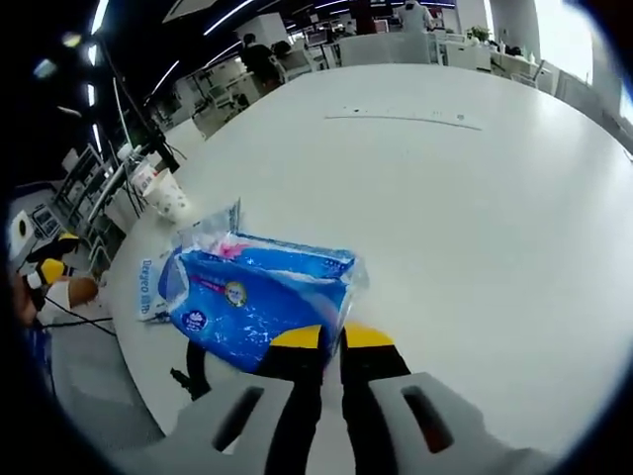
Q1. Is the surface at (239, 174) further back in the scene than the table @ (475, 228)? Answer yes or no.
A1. Yes.

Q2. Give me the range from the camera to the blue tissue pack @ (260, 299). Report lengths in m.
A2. 0.12

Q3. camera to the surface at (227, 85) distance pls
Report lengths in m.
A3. 3.28

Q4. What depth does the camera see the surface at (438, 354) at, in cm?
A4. 11

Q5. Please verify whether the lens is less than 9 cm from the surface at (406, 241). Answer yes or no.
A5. No.

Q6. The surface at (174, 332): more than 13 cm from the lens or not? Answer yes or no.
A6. Yes.

